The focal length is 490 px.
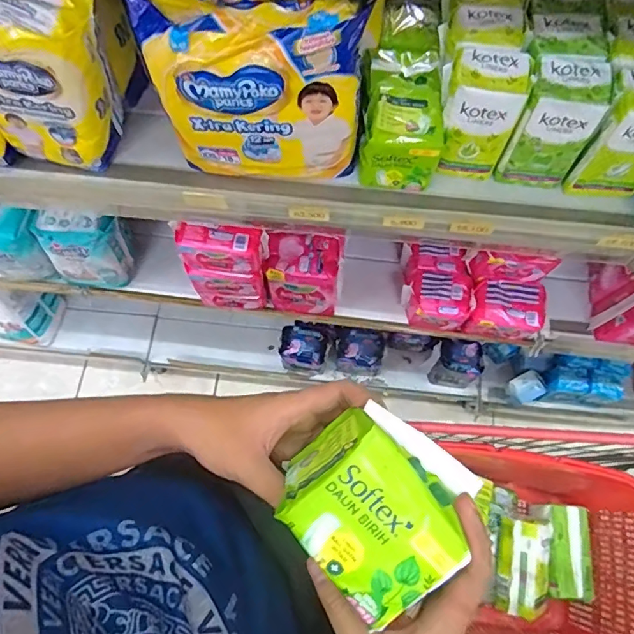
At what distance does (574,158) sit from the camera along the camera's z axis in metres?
0.593

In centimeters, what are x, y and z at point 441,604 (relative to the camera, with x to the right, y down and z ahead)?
(7.1, 16.6, 28.4)

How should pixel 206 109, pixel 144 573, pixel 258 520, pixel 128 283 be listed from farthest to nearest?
1. pixel 128 283
2. pixel 206 109
3. pixel 258 520
4. pixel 144 573

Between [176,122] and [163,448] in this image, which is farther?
[176,122]

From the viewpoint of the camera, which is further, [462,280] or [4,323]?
[4,323]

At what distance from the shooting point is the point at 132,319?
4.714 feet

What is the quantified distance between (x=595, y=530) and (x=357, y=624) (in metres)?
0.814

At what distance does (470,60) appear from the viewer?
0.541 metres

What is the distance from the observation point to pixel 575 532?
829 mm

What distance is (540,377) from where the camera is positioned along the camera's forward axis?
1.282 metres

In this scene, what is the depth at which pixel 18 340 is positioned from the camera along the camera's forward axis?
1.384 meters

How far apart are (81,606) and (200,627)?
9.1 centimetres

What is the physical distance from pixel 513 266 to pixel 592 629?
0.624 m

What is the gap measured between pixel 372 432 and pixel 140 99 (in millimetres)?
652

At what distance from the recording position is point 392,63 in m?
0.617

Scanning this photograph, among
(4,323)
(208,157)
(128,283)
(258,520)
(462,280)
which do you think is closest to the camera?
(258,520)

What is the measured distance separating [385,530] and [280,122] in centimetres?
44.0

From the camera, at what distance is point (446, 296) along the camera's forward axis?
0.899m

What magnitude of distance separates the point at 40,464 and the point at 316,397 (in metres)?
0.205

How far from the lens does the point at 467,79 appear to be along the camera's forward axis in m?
0.533

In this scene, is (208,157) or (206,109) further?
(208,157)

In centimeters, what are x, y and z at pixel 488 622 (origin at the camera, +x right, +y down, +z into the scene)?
(29.4, 52.3, 84.6)

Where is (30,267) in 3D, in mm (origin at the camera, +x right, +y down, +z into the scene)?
(-550, -95, 949)
